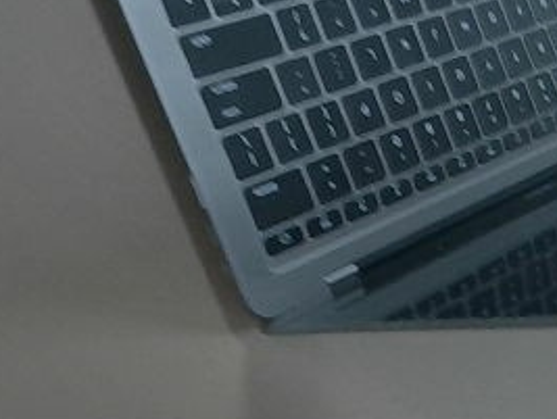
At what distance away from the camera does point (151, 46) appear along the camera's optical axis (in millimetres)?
332

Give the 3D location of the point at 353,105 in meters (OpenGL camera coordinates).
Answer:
(0.029, 0.040, -0.373)

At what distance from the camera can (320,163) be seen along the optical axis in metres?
0.358

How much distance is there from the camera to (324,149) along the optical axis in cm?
36.1

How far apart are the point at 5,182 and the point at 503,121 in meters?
0.218

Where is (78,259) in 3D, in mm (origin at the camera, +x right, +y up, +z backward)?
(-63, -16, -305)

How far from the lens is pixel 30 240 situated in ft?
0.979

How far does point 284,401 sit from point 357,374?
3.4 centimetres

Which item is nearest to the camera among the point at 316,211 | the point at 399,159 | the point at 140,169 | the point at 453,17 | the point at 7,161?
the point at 7,161

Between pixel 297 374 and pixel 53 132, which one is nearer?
pixel 53 132

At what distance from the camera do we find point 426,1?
0.410m

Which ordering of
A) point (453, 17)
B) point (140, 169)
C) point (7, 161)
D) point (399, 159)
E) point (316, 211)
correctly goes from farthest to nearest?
1. point (453, 17)
2. point (399, 159)
3. point (316, 211)
4. point (140, 169)
5. point (7, 161)

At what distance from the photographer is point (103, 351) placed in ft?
0.991

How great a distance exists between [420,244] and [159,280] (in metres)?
0.111

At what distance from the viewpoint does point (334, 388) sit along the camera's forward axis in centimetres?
34.7

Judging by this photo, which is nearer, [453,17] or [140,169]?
[140,169]

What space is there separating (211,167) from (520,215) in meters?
0.146

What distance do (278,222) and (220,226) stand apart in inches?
0.93

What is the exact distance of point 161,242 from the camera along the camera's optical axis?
1.062ft

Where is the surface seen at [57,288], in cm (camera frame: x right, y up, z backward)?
(-6.9, -2.5, -29.9)

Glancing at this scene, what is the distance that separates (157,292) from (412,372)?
0.110 metres

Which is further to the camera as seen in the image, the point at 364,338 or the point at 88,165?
the point at 364,338

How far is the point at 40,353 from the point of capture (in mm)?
291
